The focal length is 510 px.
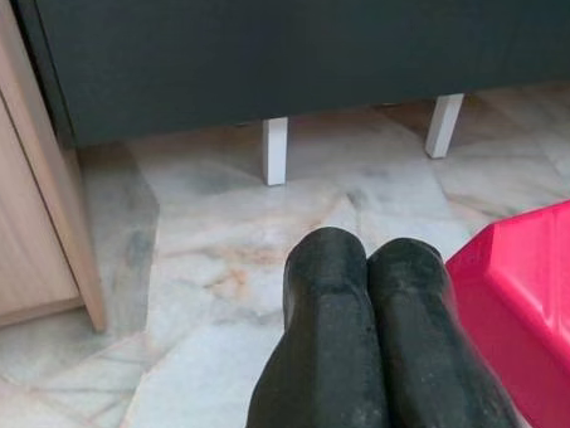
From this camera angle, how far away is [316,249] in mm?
91

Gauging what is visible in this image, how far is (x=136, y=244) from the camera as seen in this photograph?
941 mm

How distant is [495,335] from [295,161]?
0.880 metres

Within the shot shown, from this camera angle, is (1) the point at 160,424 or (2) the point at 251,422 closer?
(2) the point at 251,422

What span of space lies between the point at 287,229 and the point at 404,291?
2.998 feet

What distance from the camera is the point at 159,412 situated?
70.7 centimetres

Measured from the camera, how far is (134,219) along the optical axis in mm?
989

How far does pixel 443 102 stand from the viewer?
1119mm

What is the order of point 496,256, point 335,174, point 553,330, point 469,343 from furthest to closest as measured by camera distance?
1. point 335,174
2. point 496,256
3. point 553,330
4. point 469,343

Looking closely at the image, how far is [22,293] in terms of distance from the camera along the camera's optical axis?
2.268 feet

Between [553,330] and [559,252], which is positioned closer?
[553,330]

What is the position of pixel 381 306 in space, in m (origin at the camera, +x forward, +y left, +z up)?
(0.077, -0.015, -0.014)

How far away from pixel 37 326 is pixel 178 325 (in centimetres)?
21.0

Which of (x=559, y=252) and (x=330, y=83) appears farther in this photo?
(x=330, y=83)

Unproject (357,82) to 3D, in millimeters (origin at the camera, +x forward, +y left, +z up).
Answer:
(875, -125, 222)

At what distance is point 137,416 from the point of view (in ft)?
2.303

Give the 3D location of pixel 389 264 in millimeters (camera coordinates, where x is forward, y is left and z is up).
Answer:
(88, -18, -9)

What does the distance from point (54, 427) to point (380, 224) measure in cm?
65.3

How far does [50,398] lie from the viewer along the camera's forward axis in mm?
717

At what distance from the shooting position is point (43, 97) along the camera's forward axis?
2.368 ft

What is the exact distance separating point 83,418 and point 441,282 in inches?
28.73

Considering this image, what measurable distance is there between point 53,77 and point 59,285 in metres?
0.272

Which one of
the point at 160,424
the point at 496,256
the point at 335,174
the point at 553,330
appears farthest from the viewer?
the point at 335,174
